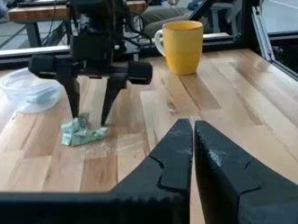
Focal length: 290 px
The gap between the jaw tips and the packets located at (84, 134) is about 35 centimetres.
